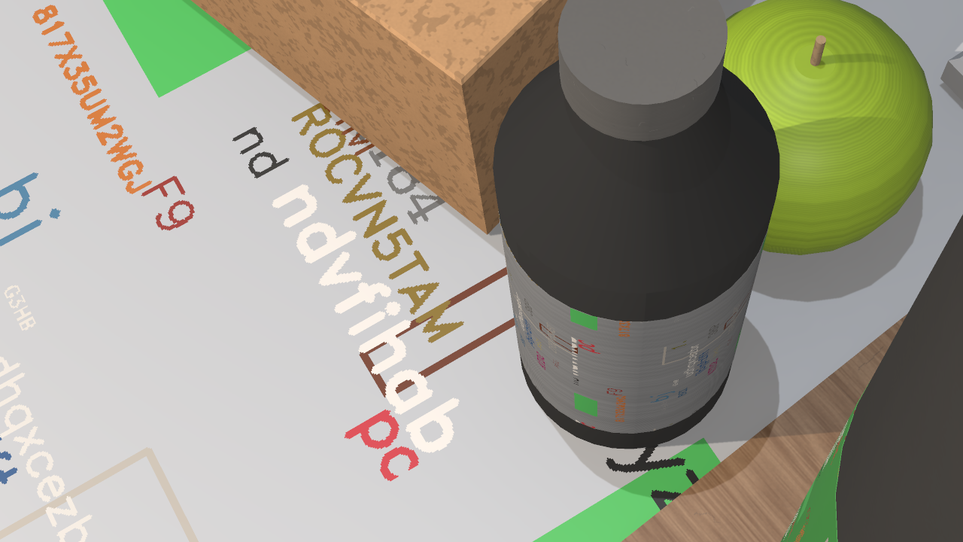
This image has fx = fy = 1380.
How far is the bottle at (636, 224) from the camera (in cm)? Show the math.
Physical span: about 5.5 cm
Edges: (500, 224), (768, 224)
Span in the image = 768 - 500 = 268 px
Distance = focal length * physical span / span in the image = 1380 * 5.5 / 268 = 28.3 cm
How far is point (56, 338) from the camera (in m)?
0.406
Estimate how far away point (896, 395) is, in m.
0.170
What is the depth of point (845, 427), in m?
0.226
